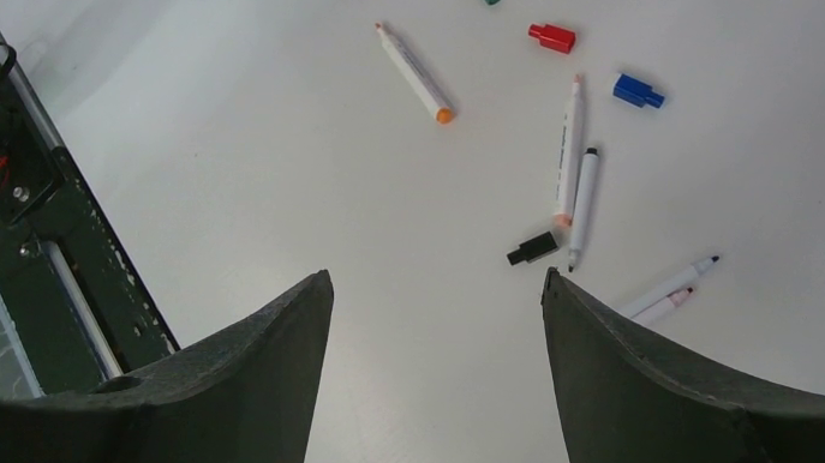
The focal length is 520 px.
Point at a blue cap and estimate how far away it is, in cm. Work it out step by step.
Location: (633, 90)
Edges: (617, 83), (661, 104)
Size in pixels = √((661 − 617)² + (104 − 83)²) = 49 px
Physical size ≈ 3.3 cm
Depth = focal length × physical size / size in pixels = 520 × 3.3 / 49 = 35.0 cm
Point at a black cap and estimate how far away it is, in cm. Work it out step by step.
Location: (540, 246)
Edges: (509, 261), (554, 239)
Size in pixels = √((554 − 509)² + (261 − 239)²) = 50 px
Physical size ≈ 3.4 cm
Depth = focal length × physical size / size in pixels = 520 × 3.4 / 50 = 35.4 cm
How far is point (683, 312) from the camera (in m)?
0.32
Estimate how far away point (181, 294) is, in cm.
42.4
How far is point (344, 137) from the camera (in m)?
0.42
